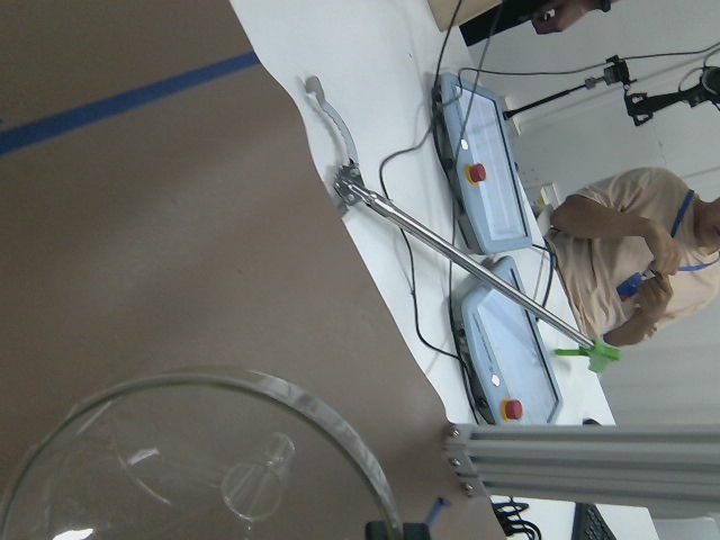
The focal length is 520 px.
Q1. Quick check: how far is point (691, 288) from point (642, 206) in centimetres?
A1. 28.6

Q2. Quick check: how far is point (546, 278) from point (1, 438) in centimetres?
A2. 100.2

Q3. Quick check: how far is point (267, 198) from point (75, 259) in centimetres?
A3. 14.0

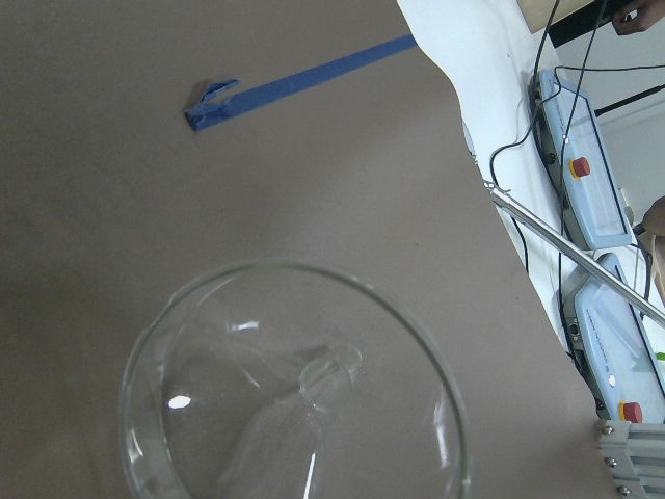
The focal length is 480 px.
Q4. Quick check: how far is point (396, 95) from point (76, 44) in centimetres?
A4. 20.8

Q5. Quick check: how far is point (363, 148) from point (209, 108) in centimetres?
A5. 10.5

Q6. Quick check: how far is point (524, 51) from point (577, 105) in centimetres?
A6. 13.5

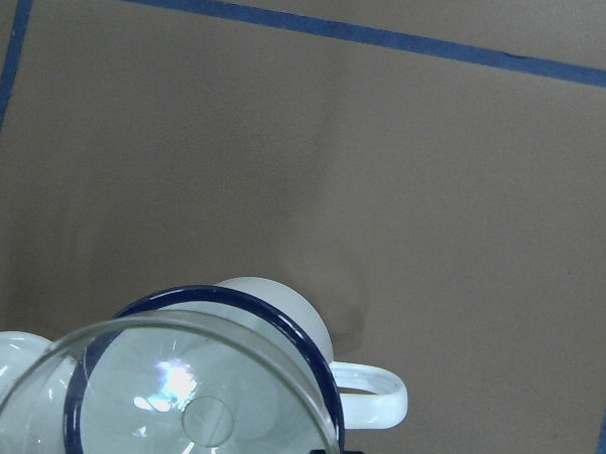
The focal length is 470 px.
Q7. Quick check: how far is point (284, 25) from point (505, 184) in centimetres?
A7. 16.2

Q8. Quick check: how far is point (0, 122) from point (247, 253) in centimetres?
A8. 18.2

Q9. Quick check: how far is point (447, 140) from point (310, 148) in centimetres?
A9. 8.1

